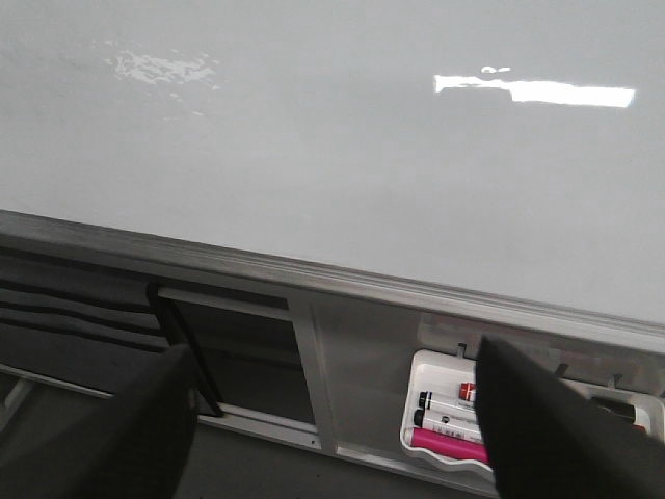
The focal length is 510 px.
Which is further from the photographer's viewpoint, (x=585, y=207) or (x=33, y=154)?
(x=33, y=154)

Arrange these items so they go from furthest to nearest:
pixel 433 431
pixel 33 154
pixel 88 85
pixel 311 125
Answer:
pixel 433 431
pixel 33 154
pixel 88 85
pixel 311 125

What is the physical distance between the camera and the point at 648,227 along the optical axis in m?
0.282

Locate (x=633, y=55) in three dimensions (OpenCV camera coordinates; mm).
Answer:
(151, -93, 261)

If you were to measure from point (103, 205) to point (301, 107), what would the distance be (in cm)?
17.0

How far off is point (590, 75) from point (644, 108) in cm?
3.2

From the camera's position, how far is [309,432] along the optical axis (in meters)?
0.683

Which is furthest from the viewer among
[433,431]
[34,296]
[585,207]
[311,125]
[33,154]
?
[34,296]

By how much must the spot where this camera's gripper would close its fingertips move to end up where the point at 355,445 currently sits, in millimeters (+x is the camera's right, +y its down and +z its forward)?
(24, 232, 536)

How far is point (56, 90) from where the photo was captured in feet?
1.177

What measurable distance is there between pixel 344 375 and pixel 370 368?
0.120ft

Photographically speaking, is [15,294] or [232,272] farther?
[15,294]

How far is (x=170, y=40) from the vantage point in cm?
32.6

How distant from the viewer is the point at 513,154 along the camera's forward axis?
289 mm

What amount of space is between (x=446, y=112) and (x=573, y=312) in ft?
0.461

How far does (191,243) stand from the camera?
36.2 centimetres

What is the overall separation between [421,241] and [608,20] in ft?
0.498

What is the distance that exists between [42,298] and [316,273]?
366mm

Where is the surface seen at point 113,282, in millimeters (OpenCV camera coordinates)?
(-215, 42, 493)

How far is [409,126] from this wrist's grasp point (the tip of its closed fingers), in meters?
0.212

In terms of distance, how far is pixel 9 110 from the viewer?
0.373 m

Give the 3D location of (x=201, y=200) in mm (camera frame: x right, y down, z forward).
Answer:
(-93, -26, 351)

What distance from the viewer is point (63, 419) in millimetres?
1155

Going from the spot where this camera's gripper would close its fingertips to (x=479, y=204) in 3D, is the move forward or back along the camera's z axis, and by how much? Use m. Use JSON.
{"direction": "forward", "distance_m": 0.185}

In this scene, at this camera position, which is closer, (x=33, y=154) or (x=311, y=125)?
(x=311, y=125)

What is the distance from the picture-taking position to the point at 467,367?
440 millimetres

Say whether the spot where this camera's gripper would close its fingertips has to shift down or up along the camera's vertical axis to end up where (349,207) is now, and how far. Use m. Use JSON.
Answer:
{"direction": "up", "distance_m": 0.052}
